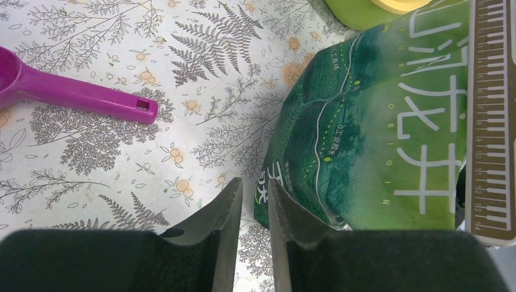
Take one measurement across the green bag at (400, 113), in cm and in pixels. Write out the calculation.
Actual size ≈ 14.6 cm
Endpoints: (281, 111), (466, 115)
Apparent size = sqrt((466 - 281)^2 + (115 - 111)^2) = 185 px
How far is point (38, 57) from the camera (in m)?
0.26
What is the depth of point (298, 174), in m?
0.21
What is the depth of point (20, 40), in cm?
26.2
